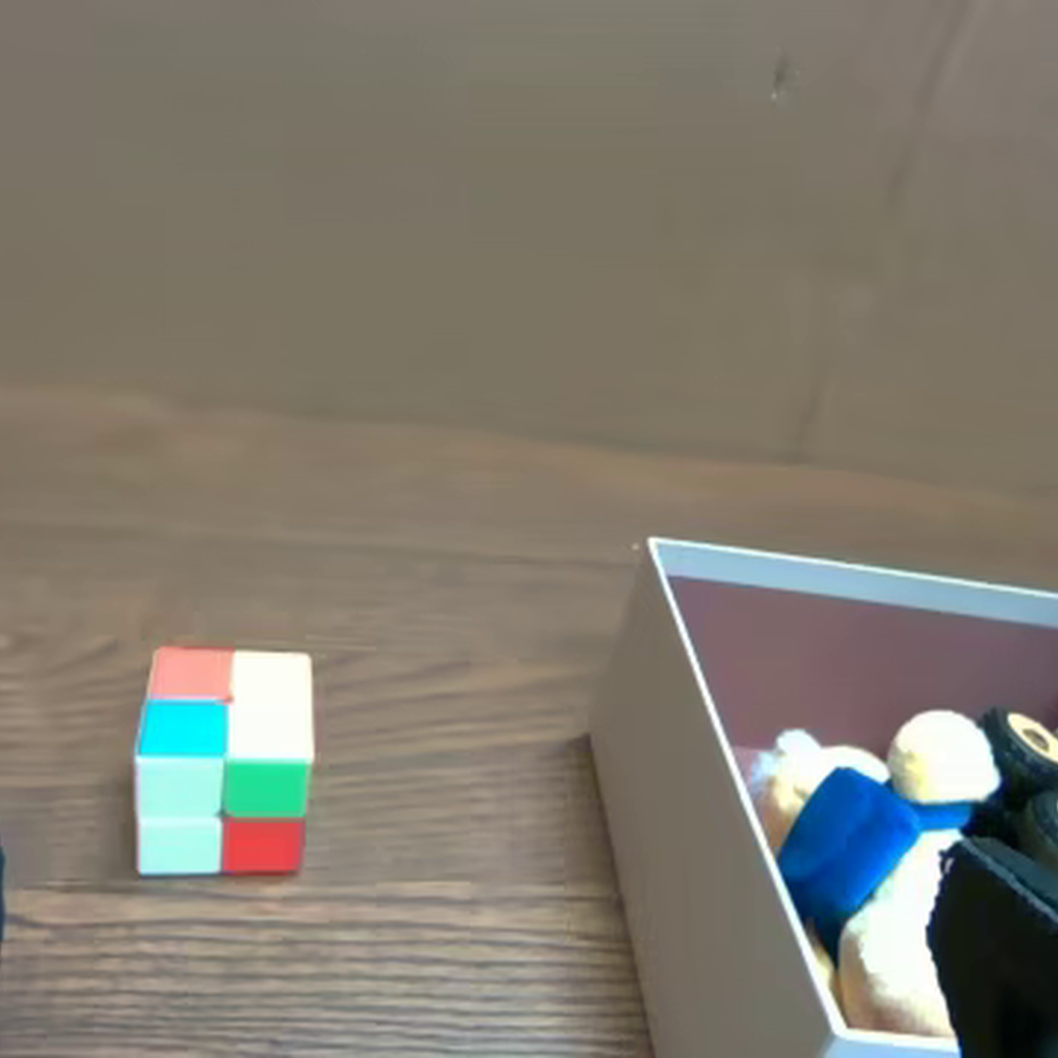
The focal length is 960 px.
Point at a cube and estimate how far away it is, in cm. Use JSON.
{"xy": [224, 730], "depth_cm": 27.7}
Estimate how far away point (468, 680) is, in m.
0.401
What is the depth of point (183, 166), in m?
0.524
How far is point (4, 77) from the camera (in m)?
0.489
